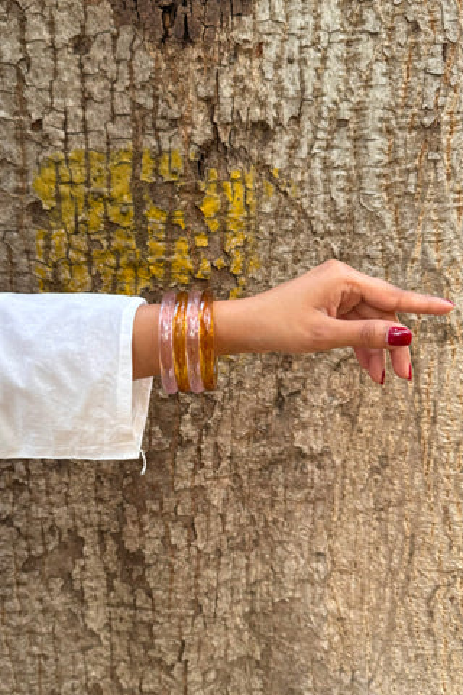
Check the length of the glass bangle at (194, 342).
close to 7.2 centimetres
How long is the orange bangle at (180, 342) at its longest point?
Best guess, 6.9 centimetres.
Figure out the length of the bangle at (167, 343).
Estimated 7.0 centimetres.
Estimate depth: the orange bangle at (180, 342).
About 80.2 centimetres.
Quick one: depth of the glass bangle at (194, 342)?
80.2 centimetres or so.
